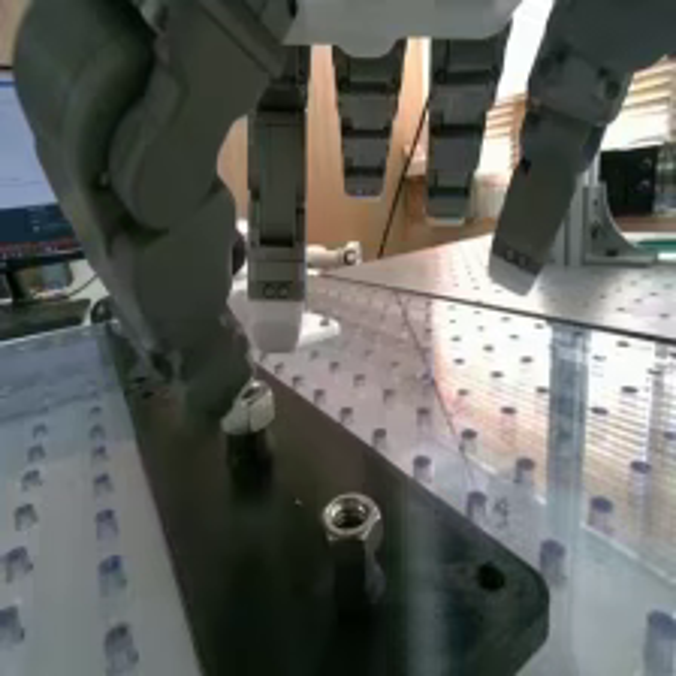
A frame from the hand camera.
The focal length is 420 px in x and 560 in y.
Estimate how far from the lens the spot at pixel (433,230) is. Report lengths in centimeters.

Around 321.9 centimeters

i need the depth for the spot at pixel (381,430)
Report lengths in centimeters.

Around 17.2 centimeters

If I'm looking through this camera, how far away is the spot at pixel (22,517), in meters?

Around 0.146 meters

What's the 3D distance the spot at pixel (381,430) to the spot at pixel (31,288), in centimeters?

Around 120.7 centimeters

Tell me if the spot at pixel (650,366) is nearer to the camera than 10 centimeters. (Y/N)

N

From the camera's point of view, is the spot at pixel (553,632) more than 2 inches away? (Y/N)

Y

